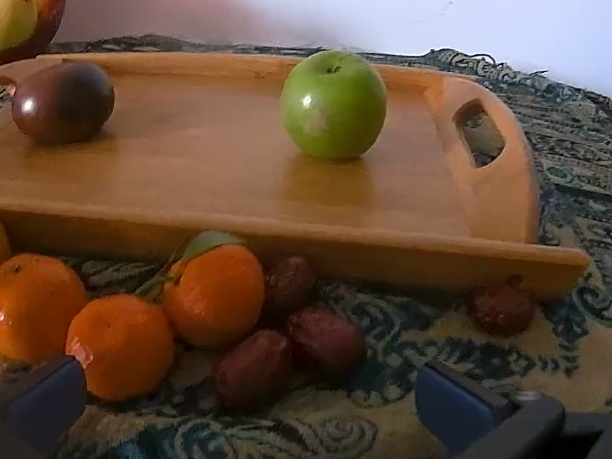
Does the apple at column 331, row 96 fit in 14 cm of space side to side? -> yes
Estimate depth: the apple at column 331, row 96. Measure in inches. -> about 10.4 in
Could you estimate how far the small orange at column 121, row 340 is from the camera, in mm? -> about 166 mm
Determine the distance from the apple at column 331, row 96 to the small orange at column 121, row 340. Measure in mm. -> about 166 mm
